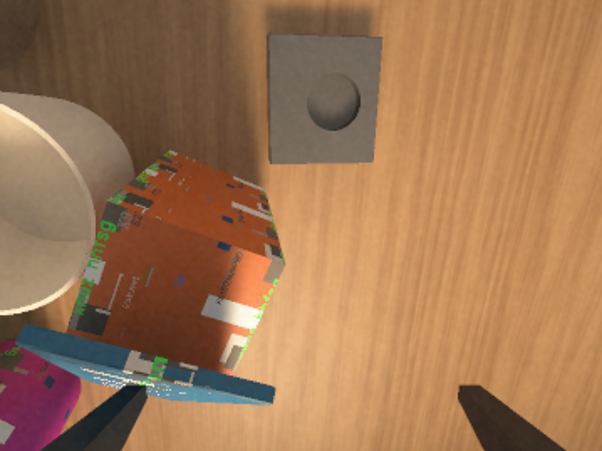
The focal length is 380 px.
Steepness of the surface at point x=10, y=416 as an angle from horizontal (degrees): 90
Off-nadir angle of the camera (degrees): 21
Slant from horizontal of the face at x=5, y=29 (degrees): 90
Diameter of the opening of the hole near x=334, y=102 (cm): 3
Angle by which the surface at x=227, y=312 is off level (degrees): 0
